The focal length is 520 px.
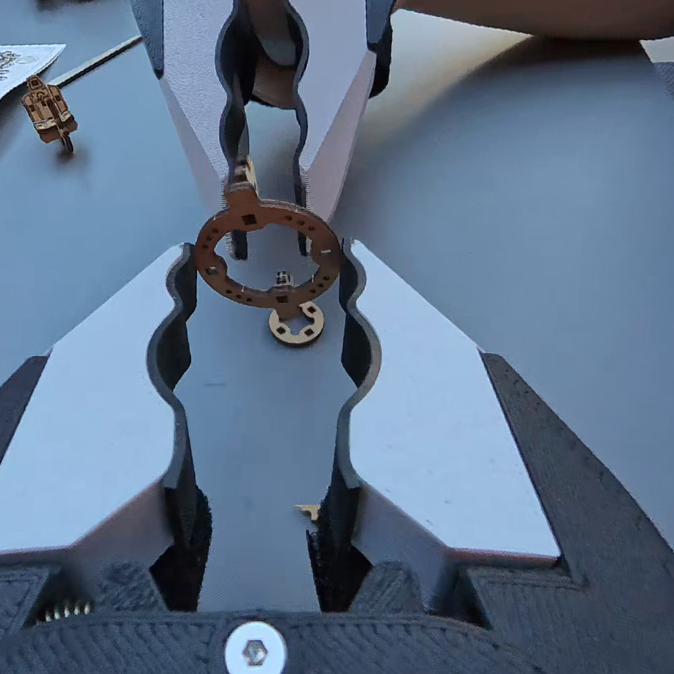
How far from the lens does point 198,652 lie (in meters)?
0.052

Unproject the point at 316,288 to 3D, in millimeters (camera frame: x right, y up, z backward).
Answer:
(-7, 15, -152)

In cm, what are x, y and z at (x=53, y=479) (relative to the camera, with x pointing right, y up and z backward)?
(-4.0, -1.9, -6.9)

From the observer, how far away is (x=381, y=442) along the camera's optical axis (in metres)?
0.080

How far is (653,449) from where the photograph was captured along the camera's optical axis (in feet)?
0.612

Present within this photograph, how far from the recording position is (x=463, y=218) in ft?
0.802

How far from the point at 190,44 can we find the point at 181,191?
102 mm

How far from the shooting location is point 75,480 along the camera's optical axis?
0.227 feet

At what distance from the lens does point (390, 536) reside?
72 mm

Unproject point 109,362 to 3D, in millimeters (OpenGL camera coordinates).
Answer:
(-41, -4, -88)

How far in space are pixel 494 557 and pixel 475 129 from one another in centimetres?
26.1

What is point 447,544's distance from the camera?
0.068 metres

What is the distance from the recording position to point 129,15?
0.362 meters

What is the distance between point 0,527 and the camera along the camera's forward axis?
0.063 metres
